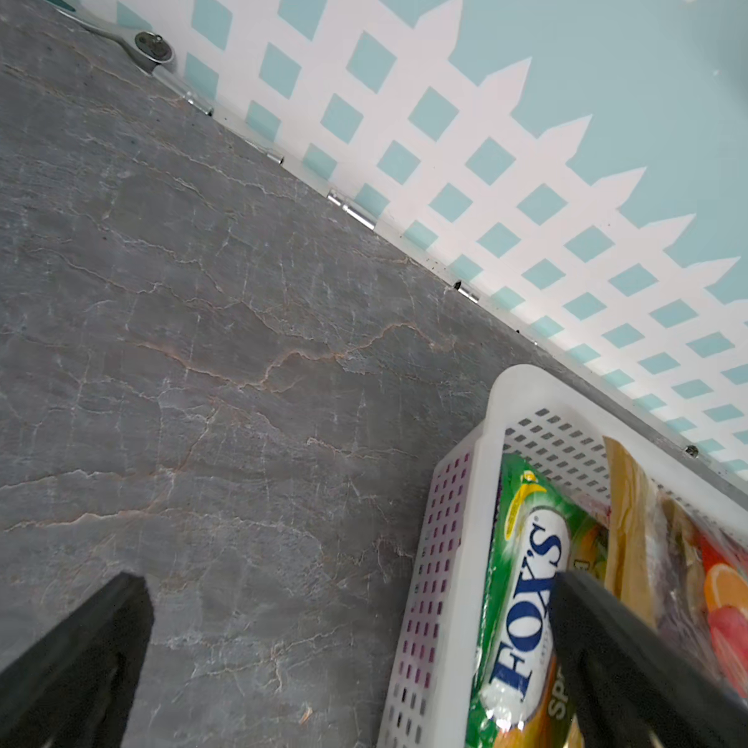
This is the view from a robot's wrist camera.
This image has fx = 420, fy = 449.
Moving sideways at a steady speed, the white basket located at <543, 422> would exit the picture slowest by heading which way, right or left?

left

With pixel columns counted from the left edge, is the white basket located at <543, 422>'s column minus the centre column negative or positive?

positive

